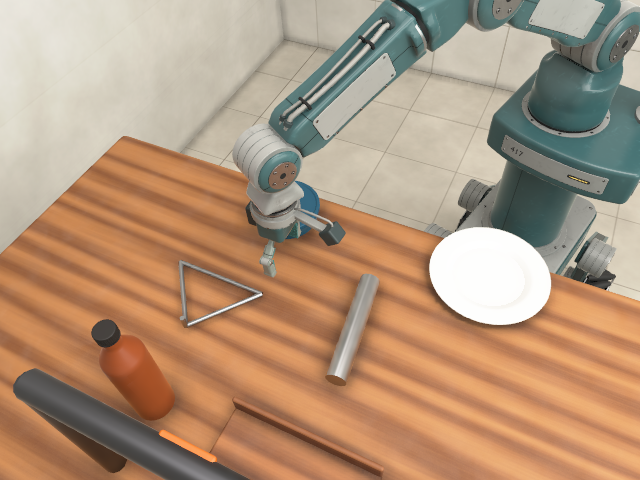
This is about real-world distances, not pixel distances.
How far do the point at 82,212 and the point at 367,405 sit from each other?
63.8cm

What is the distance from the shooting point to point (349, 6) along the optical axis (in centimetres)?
250.8

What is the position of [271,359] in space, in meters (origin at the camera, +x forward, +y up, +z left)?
(0.807, -0.178, 0.072)

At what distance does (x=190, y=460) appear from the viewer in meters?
0.46

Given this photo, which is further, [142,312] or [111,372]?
[142,312]

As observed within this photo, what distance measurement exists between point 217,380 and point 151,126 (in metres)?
1.53

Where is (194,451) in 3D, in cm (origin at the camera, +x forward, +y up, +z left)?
(47.1, -18.4, 10.9)

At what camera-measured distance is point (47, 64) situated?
1.58 metres

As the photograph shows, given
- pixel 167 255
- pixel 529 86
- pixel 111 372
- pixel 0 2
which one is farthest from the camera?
pixel 0 2

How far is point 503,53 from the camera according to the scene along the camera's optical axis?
2344 millimetres

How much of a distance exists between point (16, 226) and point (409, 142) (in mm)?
1491

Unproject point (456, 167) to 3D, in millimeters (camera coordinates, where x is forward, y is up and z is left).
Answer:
(2171, 291, -547)

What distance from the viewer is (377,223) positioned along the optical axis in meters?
0.96

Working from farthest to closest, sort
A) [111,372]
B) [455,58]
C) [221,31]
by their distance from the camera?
[455,58] > [221,31] > [111,372]

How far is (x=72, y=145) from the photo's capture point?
175.7 cm

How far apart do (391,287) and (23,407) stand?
0.57 m

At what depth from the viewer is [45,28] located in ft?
5.03

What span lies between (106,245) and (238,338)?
1.041 ft

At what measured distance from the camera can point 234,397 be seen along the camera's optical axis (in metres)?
0.73

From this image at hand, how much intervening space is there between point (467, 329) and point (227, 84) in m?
1.96

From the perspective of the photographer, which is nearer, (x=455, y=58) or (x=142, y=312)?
(x=142, y=312)

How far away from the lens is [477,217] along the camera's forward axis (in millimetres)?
1405

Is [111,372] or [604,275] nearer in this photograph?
[111,372]
